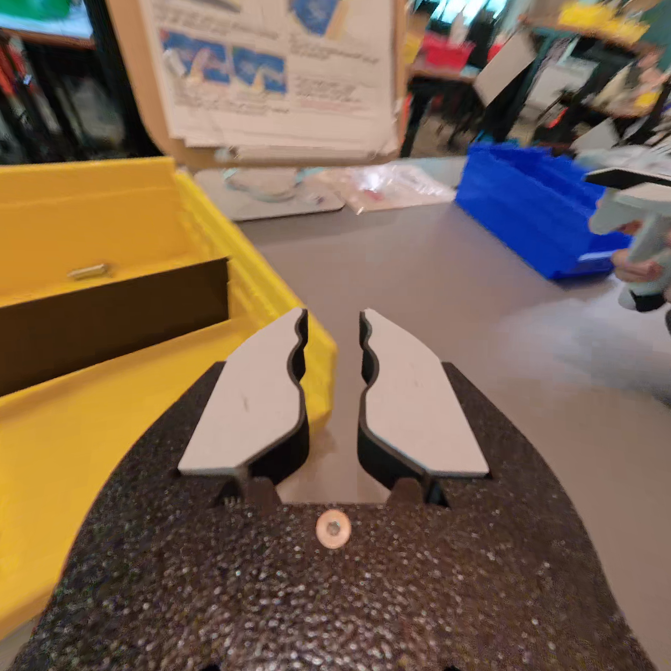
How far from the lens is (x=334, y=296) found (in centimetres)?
34.5

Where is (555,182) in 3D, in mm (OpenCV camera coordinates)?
(455, -318, 584)

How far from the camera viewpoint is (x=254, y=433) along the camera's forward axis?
0.229ft

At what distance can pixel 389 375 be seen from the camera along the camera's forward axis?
3.44 inches

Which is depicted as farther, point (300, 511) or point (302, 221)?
point (302, 221)

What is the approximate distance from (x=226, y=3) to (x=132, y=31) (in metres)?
0.096

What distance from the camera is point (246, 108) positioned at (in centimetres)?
31.2

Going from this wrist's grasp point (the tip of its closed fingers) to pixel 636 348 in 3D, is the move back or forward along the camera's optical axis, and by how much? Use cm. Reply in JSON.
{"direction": "forward", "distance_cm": 23.0}

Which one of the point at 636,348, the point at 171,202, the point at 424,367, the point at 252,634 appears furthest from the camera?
the point at 636,348

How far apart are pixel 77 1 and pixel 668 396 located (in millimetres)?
2416

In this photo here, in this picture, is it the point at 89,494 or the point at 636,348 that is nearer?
the point at 89,494

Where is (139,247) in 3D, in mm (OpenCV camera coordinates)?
(-216, -97, 311)

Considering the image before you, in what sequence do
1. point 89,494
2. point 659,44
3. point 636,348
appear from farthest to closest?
point 659,44 → point 636,348 → point 89,494

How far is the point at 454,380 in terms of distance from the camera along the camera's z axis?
86 mm

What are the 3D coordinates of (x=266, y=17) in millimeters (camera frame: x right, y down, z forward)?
(-73, -337, 298)

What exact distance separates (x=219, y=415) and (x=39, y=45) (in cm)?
180.5

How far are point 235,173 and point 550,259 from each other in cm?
53.9

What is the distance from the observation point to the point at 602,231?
0.296 metres

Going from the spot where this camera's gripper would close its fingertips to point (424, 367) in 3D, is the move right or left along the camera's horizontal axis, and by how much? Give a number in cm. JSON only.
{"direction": "right", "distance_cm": 2.9}

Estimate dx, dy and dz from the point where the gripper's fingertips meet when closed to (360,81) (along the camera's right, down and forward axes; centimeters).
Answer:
(3.3, -31.7, 22.1)

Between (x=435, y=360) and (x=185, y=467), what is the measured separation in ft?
0.250

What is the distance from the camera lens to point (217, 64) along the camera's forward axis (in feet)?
0.952

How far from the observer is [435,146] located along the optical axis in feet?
11.075

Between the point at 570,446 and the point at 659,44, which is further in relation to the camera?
the point at 659,44

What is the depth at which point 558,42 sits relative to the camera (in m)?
2.924

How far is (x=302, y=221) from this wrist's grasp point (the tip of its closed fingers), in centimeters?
35.2

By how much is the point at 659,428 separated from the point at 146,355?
1.685 feet
